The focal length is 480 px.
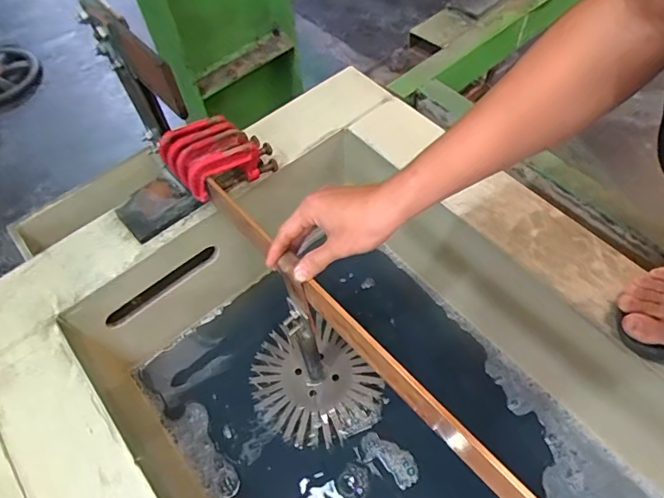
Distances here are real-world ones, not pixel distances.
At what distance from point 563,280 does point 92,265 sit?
0.60 metres

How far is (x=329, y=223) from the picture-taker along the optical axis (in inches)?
17.39

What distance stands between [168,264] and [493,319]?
0.50 metres

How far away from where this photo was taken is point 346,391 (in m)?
0.75

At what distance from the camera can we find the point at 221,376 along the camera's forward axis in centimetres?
97.2

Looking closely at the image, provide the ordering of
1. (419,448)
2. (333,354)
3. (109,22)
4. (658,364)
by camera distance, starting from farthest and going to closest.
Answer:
(333,354) → (419,448) → (658,364) → (109,22)

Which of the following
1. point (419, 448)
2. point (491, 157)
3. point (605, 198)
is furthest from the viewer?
point (419, 448)

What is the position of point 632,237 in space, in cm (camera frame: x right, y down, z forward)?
(39.0, -1.4, 62.1)

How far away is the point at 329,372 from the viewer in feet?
2.53

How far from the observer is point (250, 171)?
59.7cm

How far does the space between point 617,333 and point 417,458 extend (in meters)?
0.33

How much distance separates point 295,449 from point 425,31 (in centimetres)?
72.3

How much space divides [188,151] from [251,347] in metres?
0.55

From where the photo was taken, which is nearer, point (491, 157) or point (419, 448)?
point (491, 157)

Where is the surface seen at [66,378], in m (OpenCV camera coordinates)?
(-0.306, 0.148, 0.550)

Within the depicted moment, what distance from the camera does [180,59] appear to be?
880 mm

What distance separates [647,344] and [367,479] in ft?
1.31

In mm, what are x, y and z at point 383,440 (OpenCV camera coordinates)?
(76, 284, 710)

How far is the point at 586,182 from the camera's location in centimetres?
64.9

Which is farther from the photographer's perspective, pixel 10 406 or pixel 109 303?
pixel 109 303

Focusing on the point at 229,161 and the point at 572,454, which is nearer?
the point at 229,161

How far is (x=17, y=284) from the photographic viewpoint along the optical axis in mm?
618

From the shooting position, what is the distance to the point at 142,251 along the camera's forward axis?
631 millimetres
